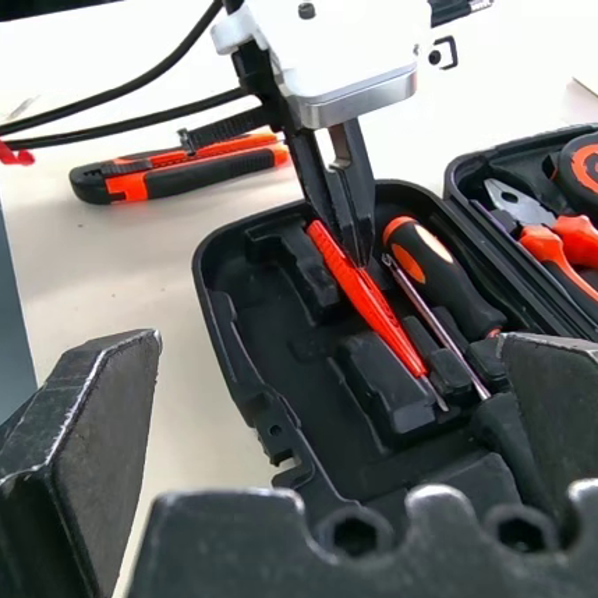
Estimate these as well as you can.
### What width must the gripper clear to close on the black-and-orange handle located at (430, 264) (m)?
0.022 m.

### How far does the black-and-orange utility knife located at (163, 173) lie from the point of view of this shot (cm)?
32.6 cm.

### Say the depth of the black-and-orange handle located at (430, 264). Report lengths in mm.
269 mm.

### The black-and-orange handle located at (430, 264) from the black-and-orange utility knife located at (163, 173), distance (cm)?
16.5 cm.

